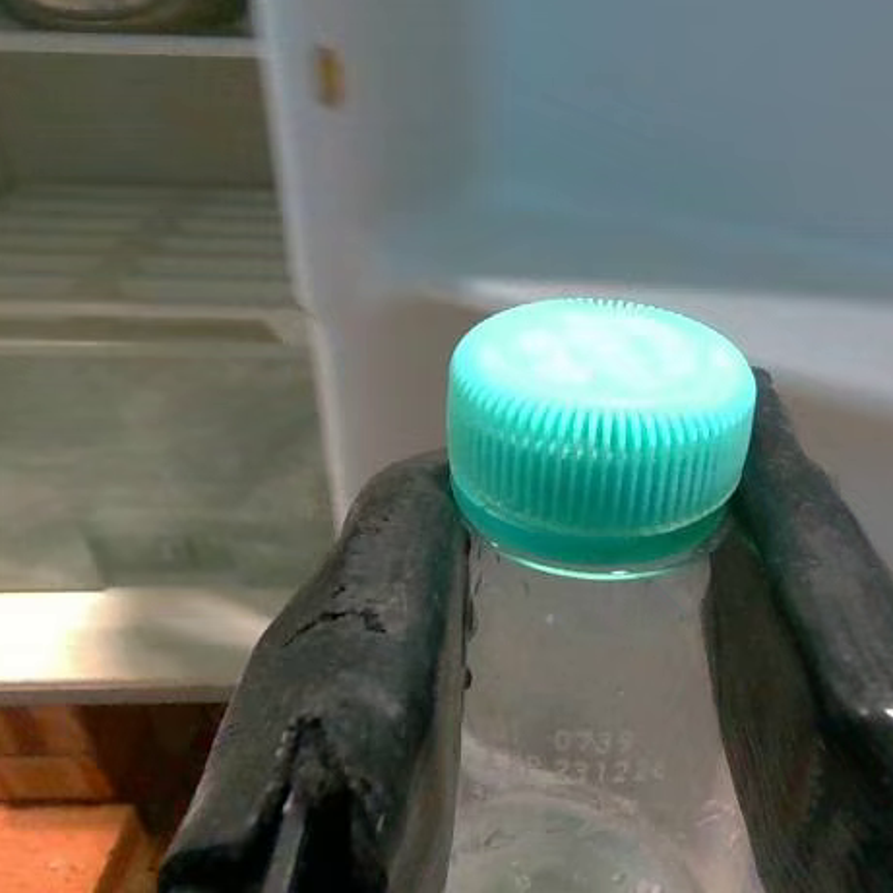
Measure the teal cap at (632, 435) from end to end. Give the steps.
Physical size ~ 2.9 cm
Edge pixels: (448, 424), (748, 443)
Apparent size = sqrt((748 - 448)**2 + (443 - 424)**2) = 301 px
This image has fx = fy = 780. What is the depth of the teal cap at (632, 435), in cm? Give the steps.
Depth = focal length * physical size / apparent size = 780 * 2.9 / 301 = 7.5 cm
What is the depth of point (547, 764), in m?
0.100
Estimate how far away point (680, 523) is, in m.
0.072
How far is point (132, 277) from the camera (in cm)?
51.6
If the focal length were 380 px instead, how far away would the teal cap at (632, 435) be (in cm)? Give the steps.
Depth = focal length * physical size / apparent size = 380 * 2.9 / 301 = 3.7 cm
